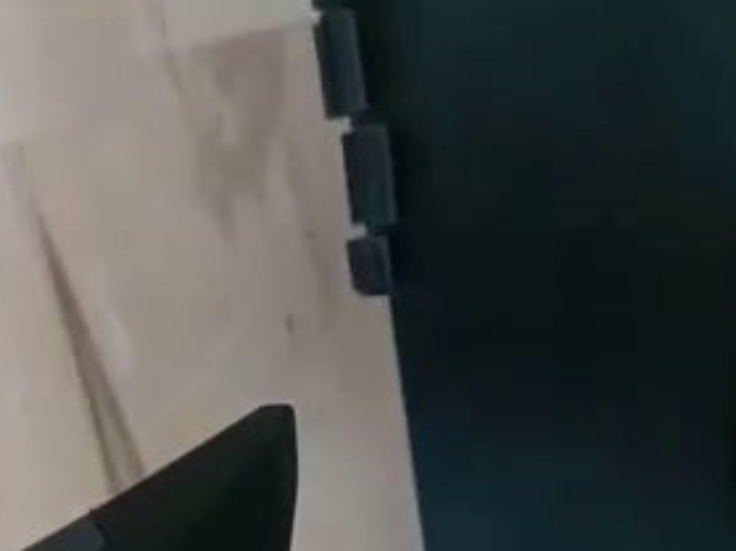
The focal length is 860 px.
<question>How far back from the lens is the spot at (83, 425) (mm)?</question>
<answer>Its depth is about 164 mm.</answer>
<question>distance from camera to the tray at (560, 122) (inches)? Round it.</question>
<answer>The tray at (560, 122) sits about 4 in away.</answer>
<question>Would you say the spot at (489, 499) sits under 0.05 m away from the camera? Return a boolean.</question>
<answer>false</answer>
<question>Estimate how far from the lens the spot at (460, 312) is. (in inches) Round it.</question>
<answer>It's about 4 in away.</answer>
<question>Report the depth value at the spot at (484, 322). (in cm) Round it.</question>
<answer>Roughly 10 cm from the viewpoint.</answer>
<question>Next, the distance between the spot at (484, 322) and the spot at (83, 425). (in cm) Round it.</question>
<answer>Best guess: 9 cm.</answer>
